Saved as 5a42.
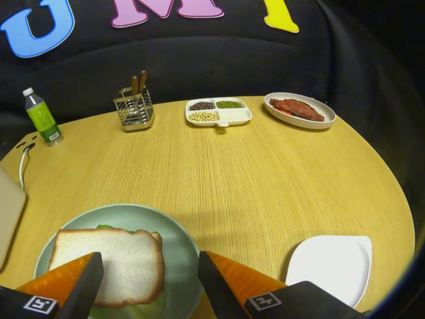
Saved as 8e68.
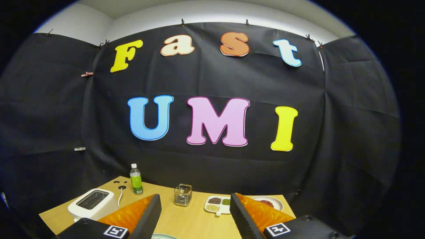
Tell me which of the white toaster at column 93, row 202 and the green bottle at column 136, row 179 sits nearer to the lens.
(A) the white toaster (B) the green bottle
(A)
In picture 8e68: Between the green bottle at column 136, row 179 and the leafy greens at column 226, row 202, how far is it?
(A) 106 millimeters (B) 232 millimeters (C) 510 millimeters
(C)
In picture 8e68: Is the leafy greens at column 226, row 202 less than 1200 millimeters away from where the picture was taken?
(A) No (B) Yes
(B)
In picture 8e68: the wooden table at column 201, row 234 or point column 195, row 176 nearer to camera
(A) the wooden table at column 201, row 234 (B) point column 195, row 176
(A)
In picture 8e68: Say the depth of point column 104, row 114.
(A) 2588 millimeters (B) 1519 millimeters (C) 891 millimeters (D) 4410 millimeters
(C)
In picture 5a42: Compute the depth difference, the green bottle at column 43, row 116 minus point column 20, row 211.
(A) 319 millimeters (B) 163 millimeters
(B)
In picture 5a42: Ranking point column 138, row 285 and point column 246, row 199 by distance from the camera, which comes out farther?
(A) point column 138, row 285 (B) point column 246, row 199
(B)
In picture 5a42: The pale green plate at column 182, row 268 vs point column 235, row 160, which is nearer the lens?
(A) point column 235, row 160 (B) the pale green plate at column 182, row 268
(B)
